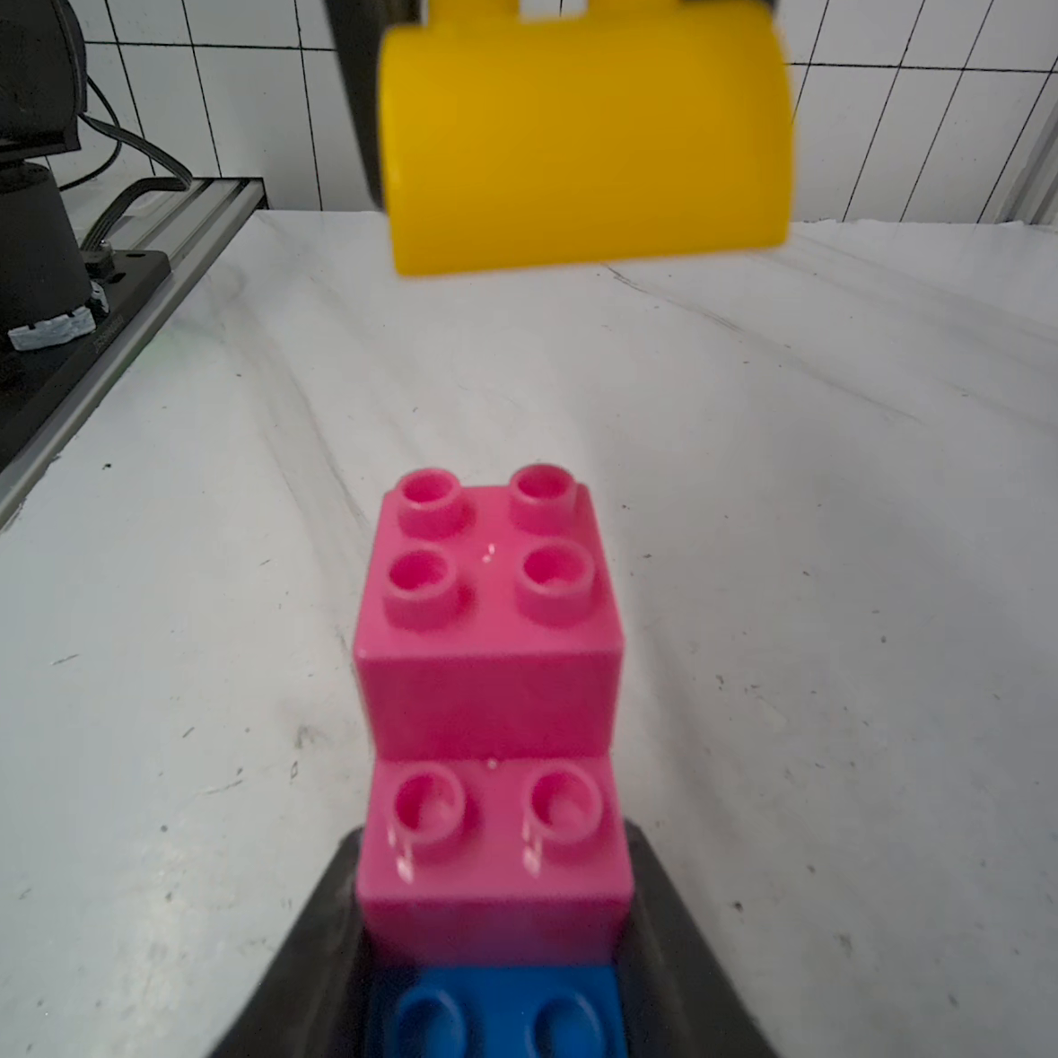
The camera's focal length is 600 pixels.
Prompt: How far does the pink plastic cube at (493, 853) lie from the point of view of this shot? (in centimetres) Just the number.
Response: 7.9

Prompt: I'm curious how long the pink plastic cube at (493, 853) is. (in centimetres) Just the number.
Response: 3.5

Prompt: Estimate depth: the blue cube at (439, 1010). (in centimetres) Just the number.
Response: 8.0

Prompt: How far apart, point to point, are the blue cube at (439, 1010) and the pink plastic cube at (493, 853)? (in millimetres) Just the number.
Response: 21

